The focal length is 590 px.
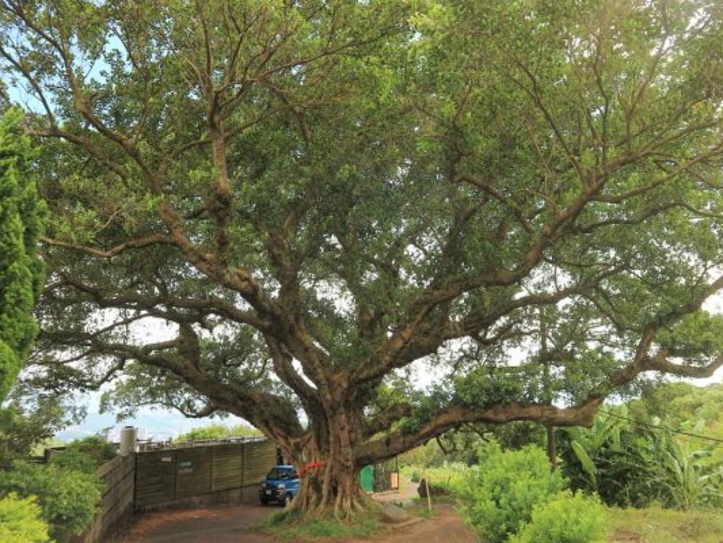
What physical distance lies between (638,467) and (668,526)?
389 cm

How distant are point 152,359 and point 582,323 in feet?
37.7

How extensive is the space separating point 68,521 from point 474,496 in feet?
18.7

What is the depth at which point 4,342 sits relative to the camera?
532 centimetres

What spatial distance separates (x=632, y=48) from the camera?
25.7 ft

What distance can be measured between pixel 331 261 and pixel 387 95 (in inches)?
185

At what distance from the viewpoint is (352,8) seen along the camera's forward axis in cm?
937

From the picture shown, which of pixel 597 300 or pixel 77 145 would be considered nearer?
pixel 77 145

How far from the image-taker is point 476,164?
37.8 feet

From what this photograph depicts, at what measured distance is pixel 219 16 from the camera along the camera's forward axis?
9142mm

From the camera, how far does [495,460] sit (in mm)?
8975

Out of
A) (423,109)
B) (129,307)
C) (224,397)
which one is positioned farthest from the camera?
(224,397)

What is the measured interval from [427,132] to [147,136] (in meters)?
5.52

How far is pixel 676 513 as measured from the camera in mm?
12452

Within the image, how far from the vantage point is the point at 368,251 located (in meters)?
14.2

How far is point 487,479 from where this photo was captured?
8449 millimetres

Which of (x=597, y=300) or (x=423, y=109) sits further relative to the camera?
(x=597, y=300)

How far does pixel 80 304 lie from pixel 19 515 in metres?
9.34

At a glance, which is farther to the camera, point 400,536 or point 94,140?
point 400,536

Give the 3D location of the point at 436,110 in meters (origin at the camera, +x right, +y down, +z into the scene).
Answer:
(1.41, -3.05, 11.22)

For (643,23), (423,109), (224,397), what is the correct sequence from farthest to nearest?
(224,397) > (423,109) > (643,23)

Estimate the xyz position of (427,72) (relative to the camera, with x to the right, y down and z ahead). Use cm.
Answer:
(116, -347, 1034)

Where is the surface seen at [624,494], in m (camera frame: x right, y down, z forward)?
(6.59, 5.59, 14.87)
